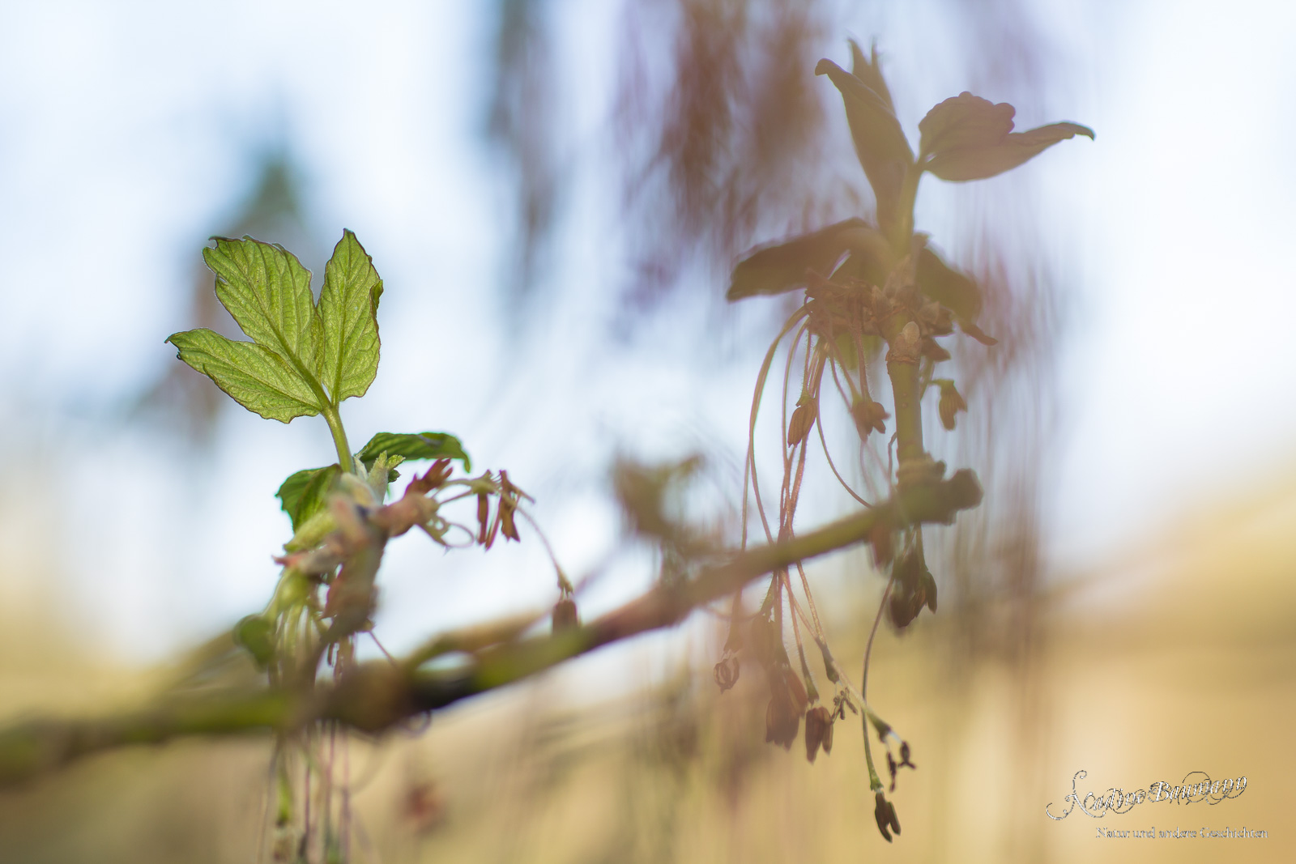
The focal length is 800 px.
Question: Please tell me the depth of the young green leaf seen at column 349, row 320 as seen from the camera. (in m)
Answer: 0.092 m

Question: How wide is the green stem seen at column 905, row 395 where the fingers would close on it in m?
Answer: 0.003 m

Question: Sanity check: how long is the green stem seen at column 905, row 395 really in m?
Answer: 0.018 m

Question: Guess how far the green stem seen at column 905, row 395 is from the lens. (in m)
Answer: 0.098 m

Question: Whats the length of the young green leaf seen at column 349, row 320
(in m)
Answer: 0.019 m

